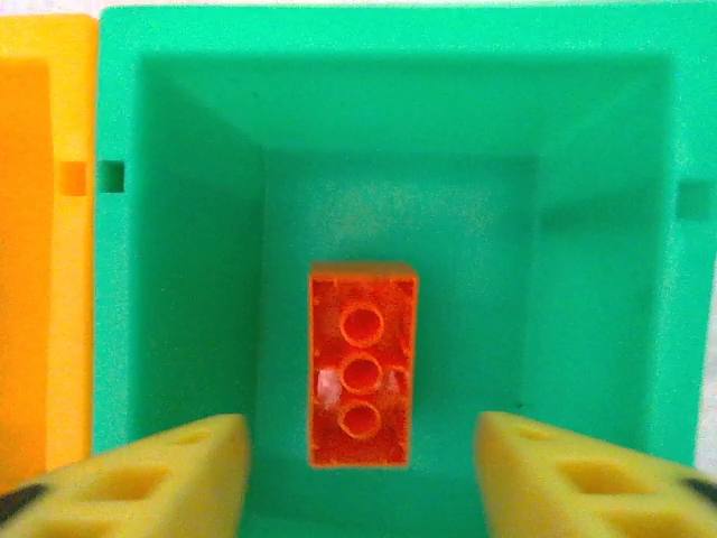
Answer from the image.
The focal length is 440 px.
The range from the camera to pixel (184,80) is 9.8 centimetres.
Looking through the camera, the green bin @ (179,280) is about 10.8 centimetres away.
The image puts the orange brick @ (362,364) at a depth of 12.0 centimetres.
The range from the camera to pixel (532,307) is 15.1 centimetres.
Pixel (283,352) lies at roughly 16.5 centimetres from the camera.
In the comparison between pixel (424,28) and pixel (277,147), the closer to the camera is pixel (424,28).
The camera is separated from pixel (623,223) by 9.2 centimetres.
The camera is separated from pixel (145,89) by 9.0 centimetres.
